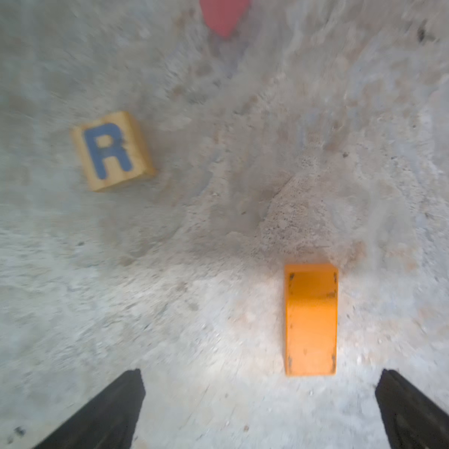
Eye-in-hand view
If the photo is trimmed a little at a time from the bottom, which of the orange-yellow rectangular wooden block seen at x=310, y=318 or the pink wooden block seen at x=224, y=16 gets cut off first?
the orange-yellow rectangular wooden block
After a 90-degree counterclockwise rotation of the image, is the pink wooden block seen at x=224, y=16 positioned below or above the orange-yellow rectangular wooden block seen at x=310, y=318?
below
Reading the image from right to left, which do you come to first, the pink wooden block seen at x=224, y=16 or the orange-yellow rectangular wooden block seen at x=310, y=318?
the orange-yellow rectangular wooden block
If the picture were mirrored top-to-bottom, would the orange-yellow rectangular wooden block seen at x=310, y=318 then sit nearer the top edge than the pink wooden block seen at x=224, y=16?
yes
